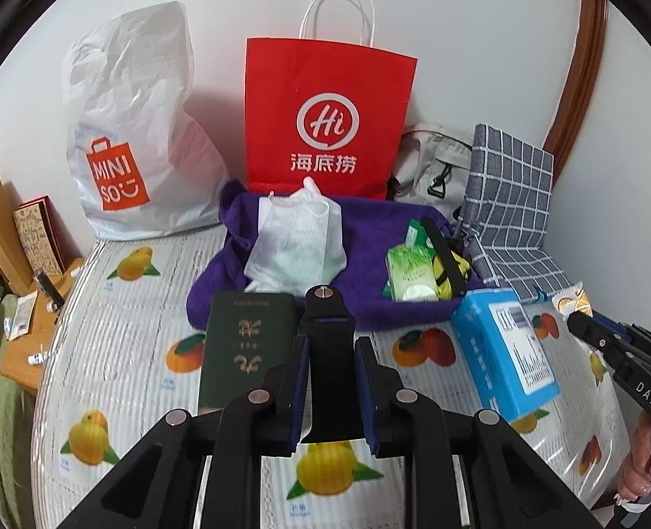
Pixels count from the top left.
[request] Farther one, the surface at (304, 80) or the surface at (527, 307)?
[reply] The surface at (527, 307)
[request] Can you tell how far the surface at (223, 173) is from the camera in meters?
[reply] Roughly 0.378 m
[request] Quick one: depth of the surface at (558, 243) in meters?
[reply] Roughly 0.533 m
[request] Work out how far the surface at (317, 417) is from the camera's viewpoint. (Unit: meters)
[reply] Roughly 0.107 m
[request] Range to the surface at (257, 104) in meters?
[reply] Roughly 0.308 m
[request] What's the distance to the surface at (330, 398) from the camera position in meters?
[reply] Roughly 0.111 m
